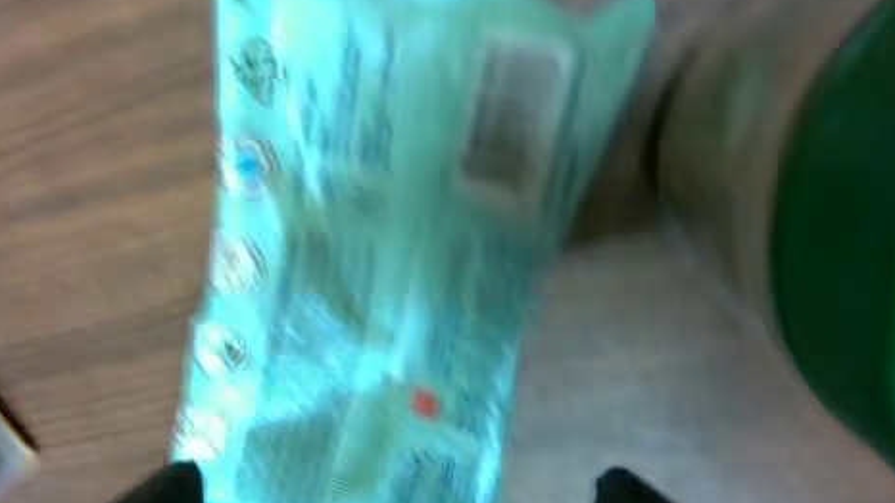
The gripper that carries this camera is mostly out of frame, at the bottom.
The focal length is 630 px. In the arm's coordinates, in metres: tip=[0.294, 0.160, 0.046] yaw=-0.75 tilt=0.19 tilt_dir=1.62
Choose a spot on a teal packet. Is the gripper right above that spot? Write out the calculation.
Teal packet: at (369, 254)
Spot straight below the gripper: (431, 370)
Offset right in the picture ≈ -0.014 m
Offset up in the picture ≈ 0.025 m
Picture right, in the arm's axes = (cos(yaw), sin(yaw)) = (cos(-0.75), sin(-0.75)) = (0.732, -0.682)
Picture up, in the arm's axes = (-sin(yaw), cos(yaw)) = (0.682, 0.732)
Move = offset right × picture right + offset up × picture up = -0.014 × (0.732, -0.682) + 0.025 × (0.682, 0.732) = (0.007, 0.028) m
Goal = tip + move = (0.294, 0.160) + (0.007, 0.028) = (0.301, 0.188) m
Length of the move = √(0.007² + 0.028²) = 0.029 m
Lined up (within 0.02 m)? 0.029 ≥ 0.02, so no
